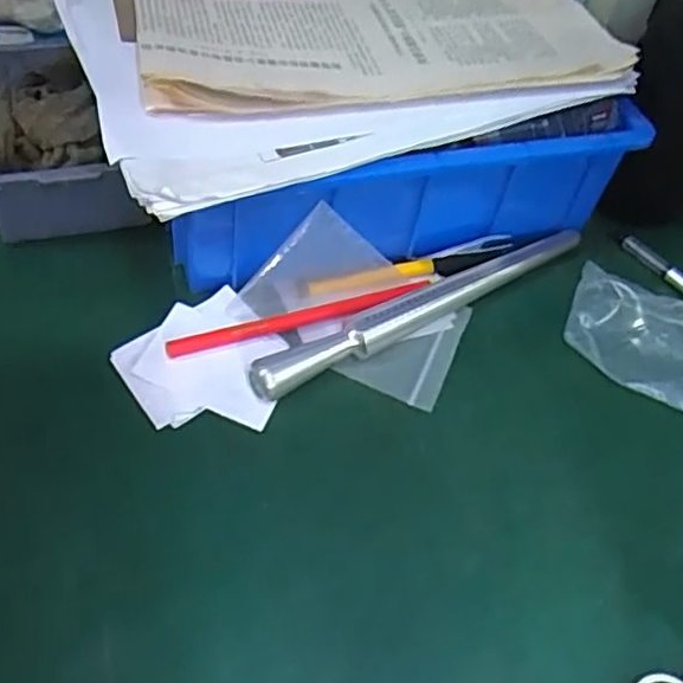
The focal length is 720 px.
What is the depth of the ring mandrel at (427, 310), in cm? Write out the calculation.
Edge pixels: (252, 387), (579, 239)
True size ≈ 20.6 cm
Apparent size = √((579 − 252)² + (387 − 239)²) = 359 px
Distance = focal length × true size / apparent size = 720 × 20.6 / 359 = 41.3 cm
